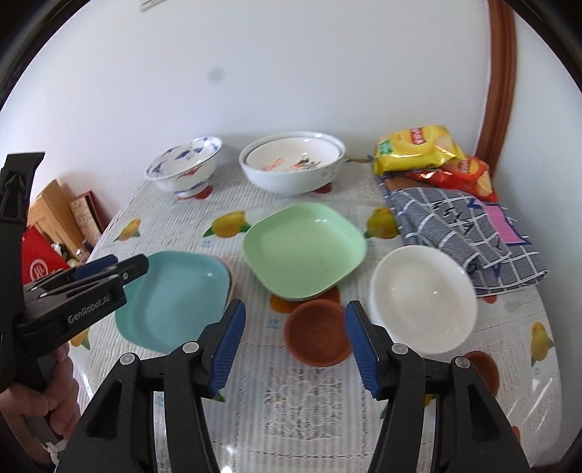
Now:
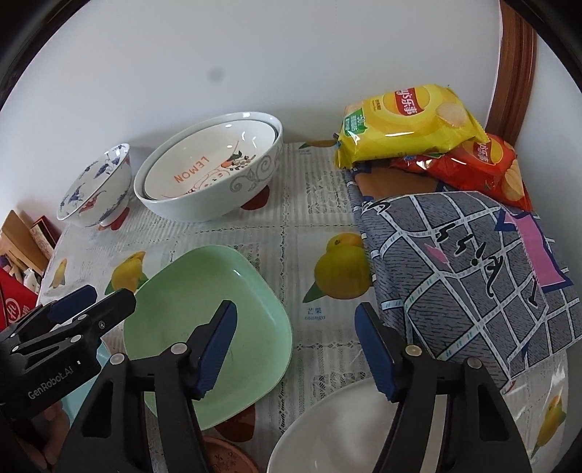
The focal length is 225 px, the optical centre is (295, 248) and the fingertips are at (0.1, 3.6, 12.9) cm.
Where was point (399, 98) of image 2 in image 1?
[412, 134]
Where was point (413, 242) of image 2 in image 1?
[420, 203]
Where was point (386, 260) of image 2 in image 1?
[406, 213]
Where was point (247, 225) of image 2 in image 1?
[321, 200]
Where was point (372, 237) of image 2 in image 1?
[398, 204]
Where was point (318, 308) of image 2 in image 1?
[371, 242]
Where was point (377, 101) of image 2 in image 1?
[399, 135]
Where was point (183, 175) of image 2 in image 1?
[266, 167]
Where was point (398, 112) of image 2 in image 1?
[412, 142]
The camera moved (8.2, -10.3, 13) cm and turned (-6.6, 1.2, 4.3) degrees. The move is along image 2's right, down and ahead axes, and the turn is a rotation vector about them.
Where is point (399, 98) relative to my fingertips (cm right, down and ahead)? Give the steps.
In image 1: (412, 134)
Lens distortion: too large to triangulate
Depth: about 20.4 cm
Right of the camera: about 12.5 cm
Down from the camera: about -18.0 cm
From the fingertips = (right, down, depth) - fingertips = (12.5, -18.0, 20.4) - (0.1, 3.6, 12.9) = (12.4, -21.6, 7.5) cm
Between the fingers? no
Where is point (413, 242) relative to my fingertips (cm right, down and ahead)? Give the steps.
In image 1: (420, 203)
Lens distortion: too large to triangulate
Depth: about 14.1 cm
Right of the camera: about 8.2 cm
Down from the camera: about -0.4 cm
From the fingertips = (right, down, depth) - fingertips = (8.2, -0.4, 14.1) - (0.1, 3.6, 12.9) = (8.1, -4.0, 1.2) cm
Between the fingers? no
